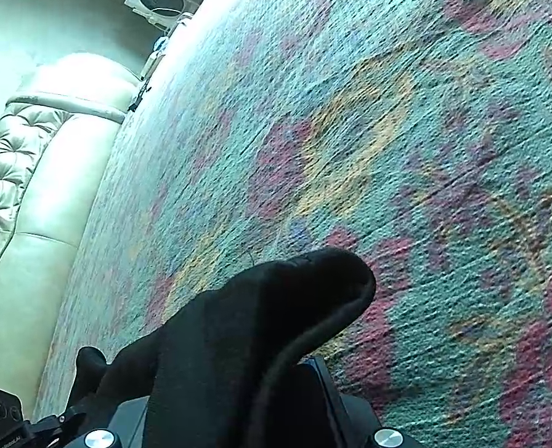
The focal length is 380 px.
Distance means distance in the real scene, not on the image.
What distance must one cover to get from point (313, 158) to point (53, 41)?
212.6 cm

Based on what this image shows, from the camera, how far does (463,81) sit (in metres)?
0.107

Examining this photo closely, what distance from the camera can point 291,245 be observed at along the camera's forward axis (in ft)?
0.504

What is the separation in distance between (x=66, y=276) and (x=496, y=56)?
1.201 metres

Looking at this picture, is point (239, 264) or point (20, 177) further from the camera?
point (20, 177)

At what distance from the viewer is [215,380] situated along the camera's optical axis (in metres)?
0.079

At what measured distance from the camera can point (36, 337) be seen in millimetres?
919

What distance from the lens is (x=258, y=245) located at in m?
0.176

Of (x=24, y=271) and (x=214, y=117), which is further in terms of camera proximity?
(x=24, y=271)

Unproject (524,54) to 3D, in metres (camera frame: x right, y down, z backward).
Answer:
(0.075, -0.053, -0.088)

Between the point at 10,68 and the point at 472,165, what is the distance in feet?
6.741

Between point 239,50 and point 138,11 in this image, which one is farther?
point 138,11

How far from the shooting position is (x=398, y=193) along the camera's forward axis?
0.378 ft

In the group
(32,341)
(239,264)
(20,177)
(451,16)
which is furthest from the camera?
(20,177)

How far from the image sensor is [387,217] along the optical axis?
0.116 m

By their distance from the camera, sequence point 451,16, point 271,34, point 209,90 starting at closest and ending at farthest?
point 451,16 < point 271,34 < point 209,90

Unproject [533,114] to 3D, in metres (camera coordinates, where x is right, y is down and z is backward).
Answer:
(0.069, -0.032, -0.082)

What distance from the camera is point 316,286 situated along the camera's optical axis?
10.1 cm

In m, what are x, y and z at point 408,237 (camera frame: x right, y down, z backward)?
(0.039, 0.003, -0.107)

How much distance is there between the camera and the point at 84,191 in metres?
1.188

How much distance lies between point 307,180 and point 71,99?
59.60 inches

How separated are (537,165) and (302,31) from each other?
21.4 centimetres

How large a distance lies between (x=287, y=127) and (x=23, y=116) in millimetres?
1507
